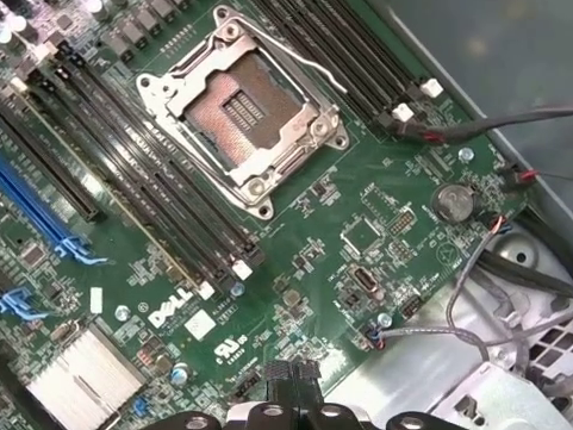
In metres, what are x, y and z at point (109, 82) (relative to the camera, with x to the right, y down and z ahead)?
(-0.096, -0.071, 0.252)

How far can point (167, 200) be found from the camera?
0.820 feet

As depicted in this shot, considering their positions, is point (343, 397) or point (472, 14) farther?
point (343, 397)

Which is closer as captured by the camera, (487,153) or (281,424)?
(281,424)

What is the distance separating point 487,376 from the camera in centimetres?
18.1

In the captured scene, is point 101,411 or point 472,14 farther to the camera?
point 101,411

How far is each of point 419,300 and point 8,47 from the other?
25.9 centimetres

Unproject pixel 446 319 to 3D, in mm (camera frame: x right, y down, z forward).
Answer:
(90, 59, 265)

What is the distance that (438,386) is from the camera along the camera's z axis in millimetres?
271

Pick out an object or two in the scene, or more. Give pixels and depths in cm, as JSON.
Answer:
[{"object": "open processor socket", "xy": [243, 108], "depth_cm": 25.5}]

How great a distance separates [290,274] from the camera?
0.254m

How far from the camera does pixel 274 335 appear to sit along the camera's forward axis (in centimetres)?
25.2

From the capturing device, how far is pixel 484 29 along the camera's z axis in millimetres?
214

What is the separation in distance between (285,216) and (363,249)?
0.047 m

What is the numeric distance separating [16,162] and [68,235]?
50 millimetres

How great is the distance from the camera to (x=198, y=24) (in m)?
0.256

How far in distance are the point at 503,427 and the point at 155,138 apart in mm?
207

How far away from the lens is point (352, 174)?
0.259m
